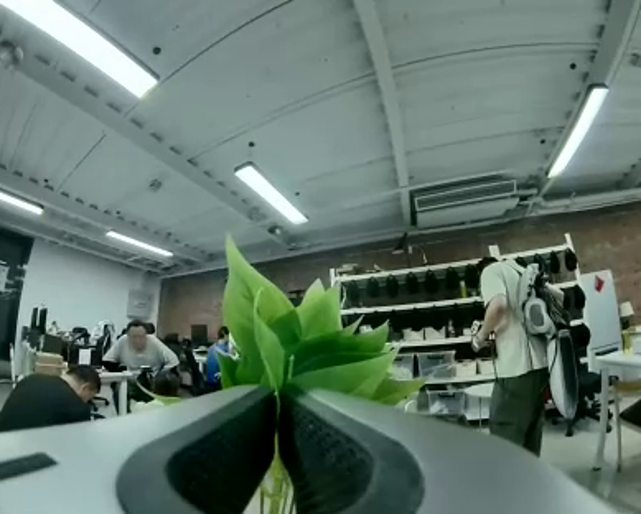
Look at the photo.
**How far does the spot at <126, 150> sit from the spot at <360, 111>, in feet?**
7.6 feet

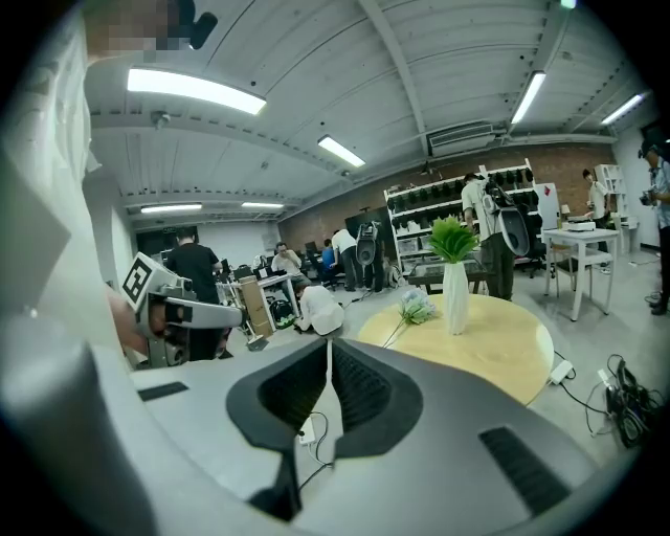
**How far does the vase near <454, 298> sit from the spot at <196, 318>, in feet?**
1.7 feet

